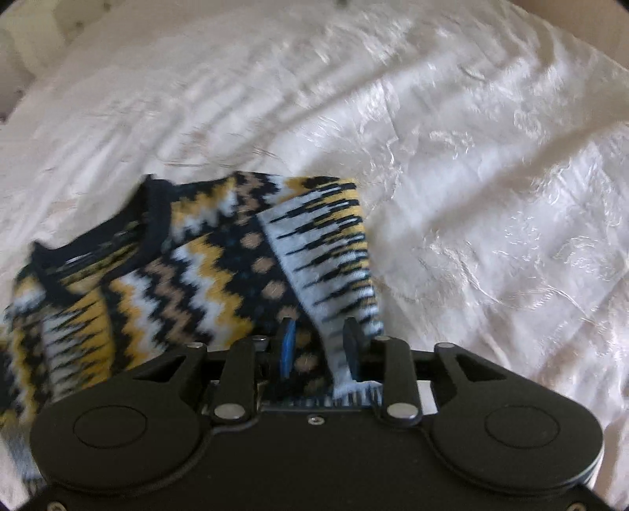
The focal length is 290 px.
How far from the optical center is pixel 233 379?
6.9 centimetres

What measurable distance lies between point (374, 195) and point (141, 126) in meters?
0.269

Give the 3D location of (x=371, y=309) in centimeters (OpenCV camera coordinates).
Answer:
(2.8, 2.8, 15.4)

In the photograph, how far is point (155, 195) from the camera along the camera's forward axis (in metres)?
0.191

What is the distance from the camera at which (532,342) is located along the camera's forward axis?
0.141 metres

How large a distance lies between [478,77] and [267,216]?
294 millimetres

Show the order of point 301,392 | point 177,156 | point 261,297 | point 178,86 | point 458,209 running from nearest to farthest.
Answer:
point 301,392 < point 261,297 < point 458,209 < point 177,156 < point 178,86

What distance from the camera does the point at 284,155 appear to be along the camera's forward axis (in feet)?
0.708

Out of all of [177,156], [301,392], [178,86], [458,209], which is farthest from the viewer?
[178,86]

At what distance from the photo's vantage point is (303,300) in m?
0.160

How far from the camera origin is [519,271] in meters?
0.161

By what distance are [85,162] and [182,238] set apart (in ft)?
0.757

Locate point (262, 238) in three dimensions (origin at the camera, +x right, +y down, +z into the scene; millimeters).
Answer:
(-34, -12, 176)

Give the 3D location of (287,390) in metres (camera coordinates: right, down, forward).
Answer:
(-0.016, 0.069, 0.142)

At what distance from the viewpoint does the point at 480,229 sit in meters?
0.177

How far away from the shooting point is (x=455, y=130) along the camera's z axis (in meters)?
0.218

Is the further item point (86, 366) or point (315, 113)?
point (315, 113)

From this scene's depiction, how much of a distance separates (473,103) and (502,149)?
0.066 meters

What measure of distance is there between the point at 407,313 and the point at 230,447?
13.5 centimetres

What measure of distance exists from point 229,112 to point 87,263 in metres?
0.191

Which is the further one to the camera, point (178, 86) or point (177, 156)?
point (178, 86)

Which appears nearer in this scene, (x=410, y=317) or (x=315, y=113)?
(x=410, y=317)

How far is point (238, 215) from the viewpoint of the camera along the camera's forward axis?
18.7 centimetres
